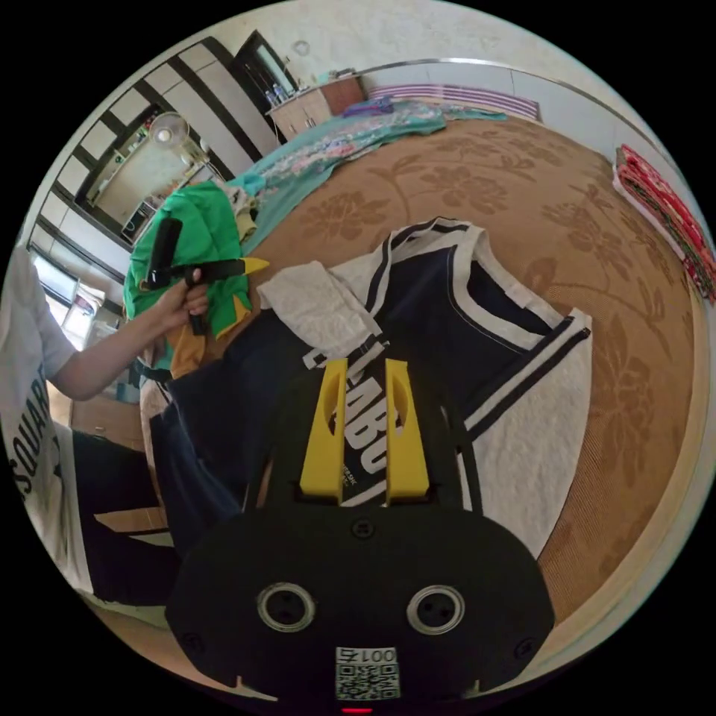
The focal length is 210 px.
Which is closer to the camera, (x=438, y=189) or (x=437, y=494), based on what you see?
(x=437, y=494)

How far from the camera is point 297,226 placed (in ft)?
1.431

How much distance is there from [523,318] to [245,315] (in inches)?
18.59

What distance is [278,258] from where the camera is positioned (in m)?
0.419

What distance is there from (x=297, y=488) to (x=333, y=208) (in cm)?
54.5

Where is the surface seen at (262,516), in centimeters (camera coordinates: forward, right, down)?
(4.6, -2.7, 4.2)

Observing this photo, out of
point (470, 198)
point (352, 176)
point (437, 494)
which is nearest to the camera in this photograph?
point (437, 494)

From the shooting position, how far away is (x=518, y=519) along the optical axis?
0.499 feet

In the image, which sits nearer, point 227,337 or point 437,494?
point 437,494

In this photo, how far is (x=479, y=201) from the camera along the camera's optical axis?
0.297 m

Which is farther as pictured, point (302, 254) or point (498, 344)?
point (302, 254)

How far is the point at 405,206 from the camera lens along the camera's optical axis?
1.139ft

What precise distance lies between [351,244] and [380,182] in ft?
0.766

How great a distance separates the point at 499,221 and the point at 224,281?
0.574 meters

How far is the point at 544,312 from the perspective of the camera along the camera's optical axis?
20.1cm

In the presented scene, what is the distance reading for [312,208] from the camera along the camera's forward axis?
1.458 ft

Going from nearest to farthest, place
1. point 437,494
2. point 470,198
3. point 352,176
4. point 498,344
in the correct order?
point 437,494
point 498,344
point 470,198
point 352,176

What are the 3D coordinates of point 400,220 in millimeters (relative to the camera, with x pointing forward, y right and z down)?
(338, 74, -274)

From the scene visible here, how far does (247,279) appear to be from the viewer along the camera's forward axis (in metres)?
0.427

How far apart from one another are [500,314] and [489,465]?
0.578 ft

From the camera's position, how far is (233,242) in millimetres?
475

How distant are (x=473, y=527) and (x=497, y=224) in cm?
42.4

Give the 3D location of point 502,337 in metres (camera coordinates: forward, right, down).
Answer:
(0.213, 0.165, -0.033)
